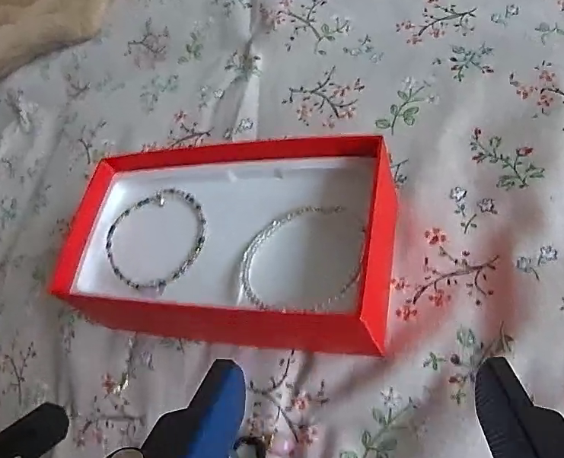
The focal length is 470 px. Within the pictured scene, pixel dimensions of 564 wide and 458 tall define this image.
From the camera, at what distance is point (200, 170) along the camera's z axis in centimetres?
26.7

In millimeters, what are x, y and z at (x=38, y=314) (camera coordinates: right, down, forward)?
(-189, 62, 322)

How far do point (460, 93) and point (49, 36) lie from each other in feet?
1.512

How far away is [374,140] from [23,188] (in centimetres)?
38.9

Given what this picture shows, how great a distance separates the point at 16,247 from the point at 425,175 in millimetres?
347

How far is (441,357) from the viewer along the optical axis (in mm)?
207

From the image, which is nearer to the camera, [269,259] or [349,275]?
[349,275]

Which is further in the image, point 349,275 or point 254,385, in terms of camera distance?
point 254,385

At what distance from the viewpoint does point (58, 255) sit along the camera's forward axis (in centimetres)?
33.4

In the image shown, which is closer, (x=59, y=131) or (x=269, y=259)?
(x=269, y=259)

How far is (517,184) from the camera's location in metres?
0.236

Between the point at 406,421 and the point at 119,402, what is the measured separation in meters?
0.168

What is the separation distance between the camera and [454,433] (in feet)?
0.611

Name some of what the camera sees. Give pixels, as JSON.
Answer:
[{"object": "silver bracelet", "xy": [301, 257]}, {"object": "dark beaded bracelet", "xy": [157, 245]}]

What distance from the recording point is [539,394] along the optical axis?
17.7cm

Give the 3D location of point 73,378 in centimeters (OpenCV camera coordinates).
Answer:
(-13.8, 9.3, 27.2)

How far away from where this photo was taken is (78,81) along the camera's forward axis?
46.6 cm

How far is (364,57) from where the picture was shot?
0.323m
